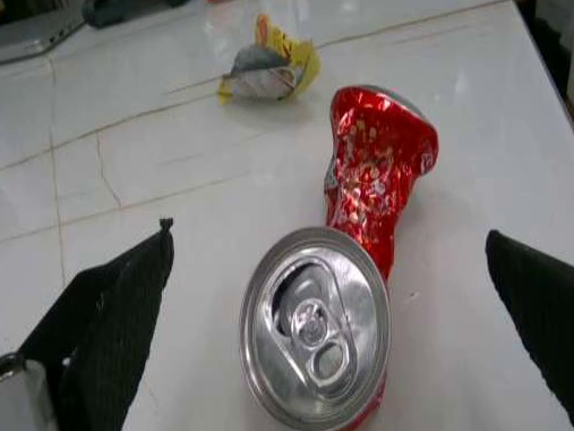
Distance, point 85,137 to the can at 357,255?
~0.326 metres
is the can at 357,255 closer than 0.1 metres to the camera
Reply YES or NO.
NO
How far away does point 268,210 sit from the point where this was shot?
~0.220 metres
Point 504,403 further away than point 565,305? Reply YES or NO.
YES
How much distance separates the camera from point 85,137?
~0.360 metres
Next, the distance between point 565,305 and point 504,403.
~0.051 metres
What depth would a depth sensor at the camera report for point 88,44?
~0.594 metres
Taking depth into account, what's the distance between point 268,210 and point 481,353?
~0.127 metres
